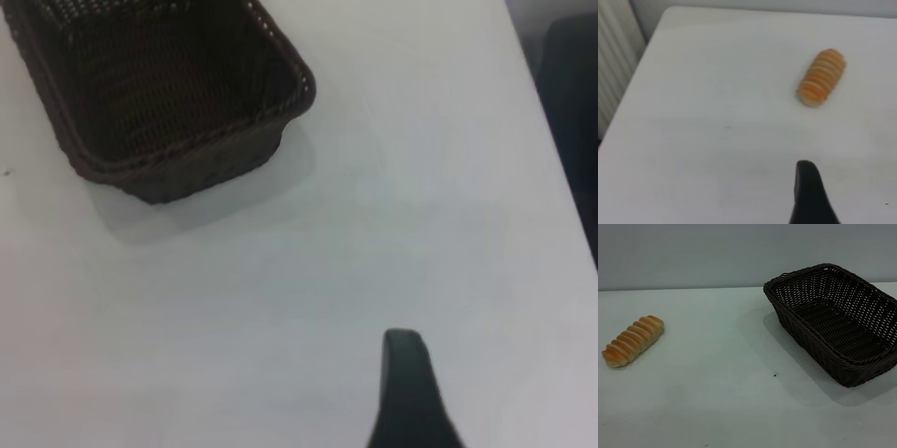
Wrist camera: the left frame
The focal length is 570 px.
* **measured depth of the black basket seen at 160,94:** 0.550 m
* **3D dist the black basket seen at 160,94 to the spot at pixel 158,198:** 0.126 m
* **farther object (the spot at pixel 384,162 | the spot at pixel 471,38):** the spot at pixel 471,38
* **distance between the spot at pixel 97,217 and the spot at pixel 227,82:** 0.182 m
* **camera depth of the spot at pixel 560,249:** 0.507 m
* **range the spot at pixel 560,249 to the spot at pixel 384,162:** 0.174 m
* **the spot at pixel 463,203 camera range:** 0.526 m
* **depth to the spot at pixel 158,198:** 0.481 m
